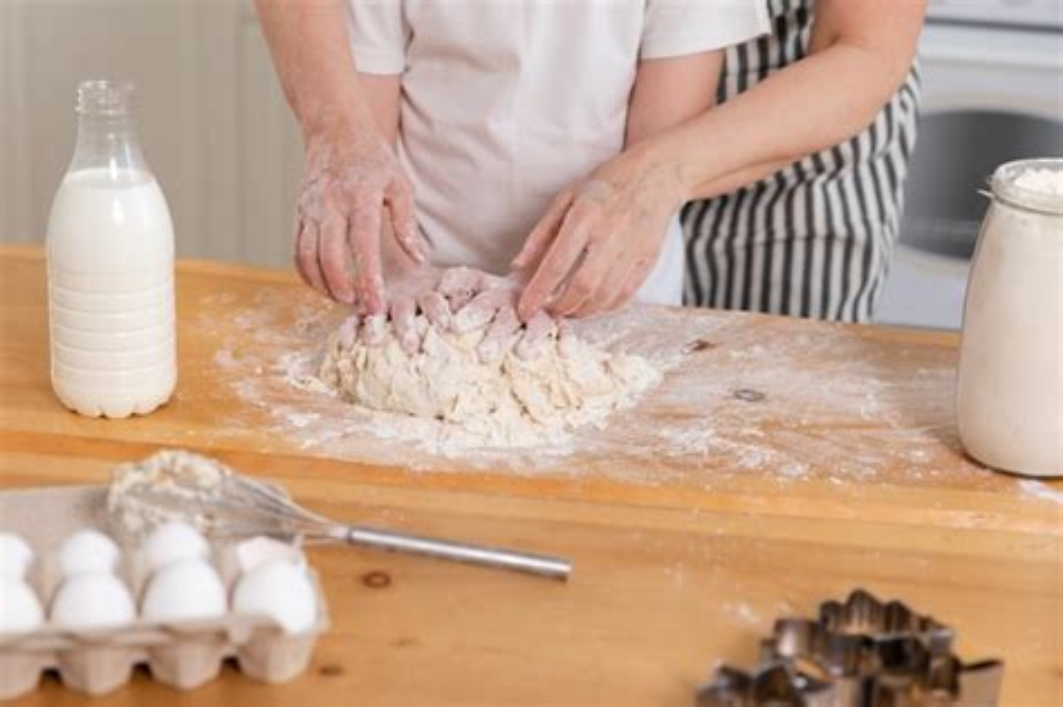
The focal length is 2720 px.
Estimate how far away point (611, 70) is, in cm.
216.8
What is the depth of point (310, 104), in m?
2.053
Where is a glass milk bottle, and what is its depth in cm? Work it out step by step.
Position in the image: (111, 265)
Edges: (106, 81), (115, 414)
Apparent size = sqrt((115 - 106)^2 + (414 - 81)^2) = 333 px
Physical size: about 21.7 cm
Distance from the camera = focal length * physical size / apparent size = 2720 * 21.7 / 333 = 177.2 cm
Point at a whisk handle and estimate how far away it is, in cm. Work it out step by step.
Position in the image: (460, 553)
Edges: (346, 533), (570, 571)
Apparent size = sqrt((570 - 346)^2 + (571 - 533)^2) = 227 px
Physical size: about 13.5 cm
Distance from the camera = focal length * physical size / apparent size = 2720 * 13.5 / 227 = 161.8 cm
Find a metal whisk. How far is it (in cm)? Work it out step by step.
Position in the image: (274, 515)
Edges: (113, 483), (570, 568)
Apparent size = sqrt((570 - 113)^2 + (568 - 483)^2) = 465 px
Physical size: about 27.0 cm
Distance from the camera = focal length * physical size / apparent size = 2720 * 27.0 / 465 = 157.9 cm
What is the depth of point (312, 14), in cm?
210.0
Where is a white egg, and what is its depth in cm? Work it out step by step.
Position in the image: (185, 593)
Edges: (142, 602), (223, 586)
Apparent size = sqrt((223 - 142)^2 + (602 - 586)^2) = 83 px
Physical size: about 4.4 cm
Distance from the camera = focal length * physical size / apparent size = 2720 * 4.4 / 83 = 144.2 cm
